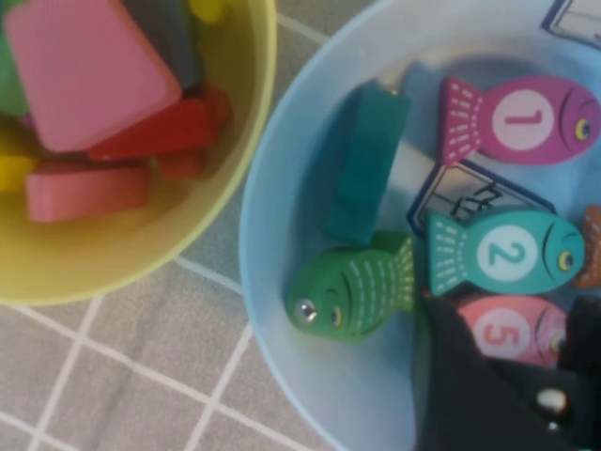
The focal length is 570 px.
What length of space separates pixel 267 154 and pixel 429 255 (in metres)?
0.058

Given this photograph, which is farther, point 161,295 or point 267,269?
point 161,295

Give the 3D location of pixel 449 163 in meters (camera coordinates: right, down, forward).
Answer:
(0.041, -0.018, 0.150)

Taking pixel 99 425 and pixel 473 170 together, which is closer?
pixel 473 170

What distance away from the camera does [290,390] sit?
12.9cm

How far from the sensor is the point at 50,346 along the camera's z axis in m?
0.188

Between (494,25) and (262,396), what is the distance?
12.6 centimetres

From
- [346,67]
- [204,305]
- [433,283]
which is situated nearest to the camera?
[346,67]

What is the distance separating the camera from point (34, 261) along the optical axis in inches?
5.73

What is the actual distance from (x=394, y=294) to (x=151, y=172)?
7.8 centimetres

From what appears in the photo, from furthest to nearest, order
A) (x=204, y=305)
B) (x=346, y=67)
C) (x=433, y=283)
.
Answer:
(x=204, y=305)
(x=433, y=283)
(x=346, y=67)

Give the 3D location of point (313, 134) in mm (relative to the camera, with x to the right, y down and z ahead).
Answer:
(5, -25, 145)

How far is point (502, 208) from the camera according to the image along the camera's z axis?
0.510 ft

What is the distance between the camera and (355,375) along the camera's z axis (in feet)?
0.508

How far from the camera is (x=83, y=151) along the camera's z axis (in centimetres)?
15.4

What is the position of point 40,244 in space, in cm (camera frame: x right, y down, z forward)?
(-6.7, 0.3, 15.2)

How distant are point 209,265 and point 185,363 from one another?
0.034 meters

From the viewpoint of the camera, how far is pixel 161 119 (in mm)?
142

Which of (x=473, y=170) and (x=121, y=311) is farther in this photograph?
(x=121, y=311)

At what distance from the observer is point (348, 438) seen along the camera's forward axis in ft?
0.439

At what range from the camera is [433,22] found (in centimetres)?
13.0

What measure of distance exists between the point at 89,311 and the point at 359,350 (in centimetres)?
8.8

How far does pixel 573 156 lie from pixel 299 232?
7.3 centimetres
